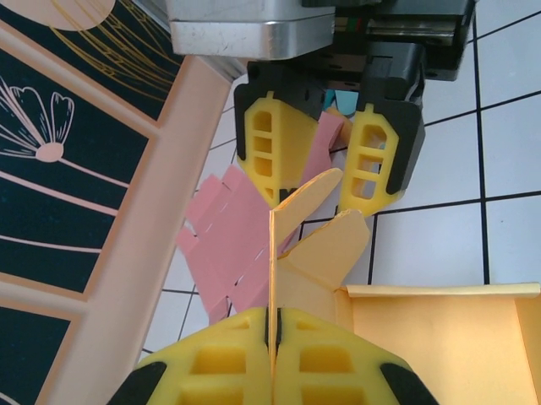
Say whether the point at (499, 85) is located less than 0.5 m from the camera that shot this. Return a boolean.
true
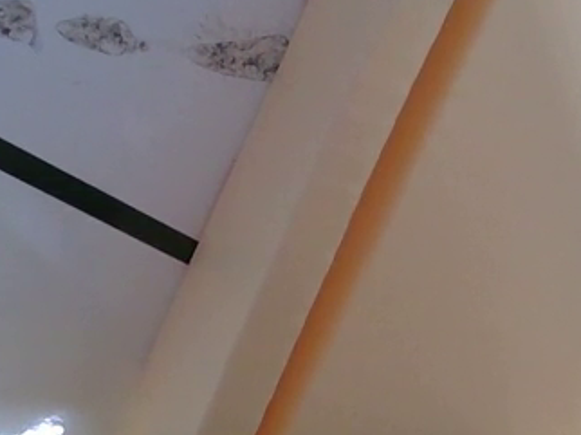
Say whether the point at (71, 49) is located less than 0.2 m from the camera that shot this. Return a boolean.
true
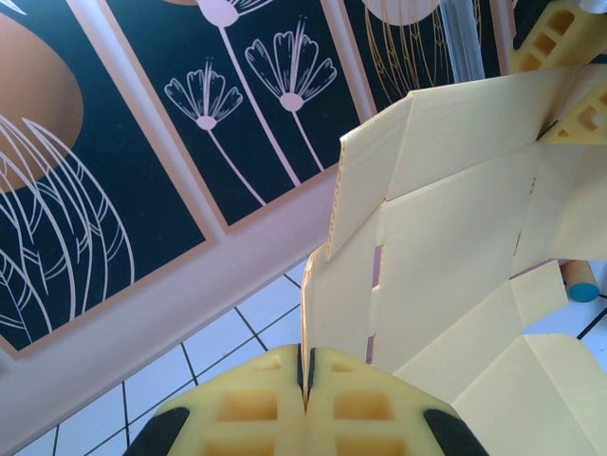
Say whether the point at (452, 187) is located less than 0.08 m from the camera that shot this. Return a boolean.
false
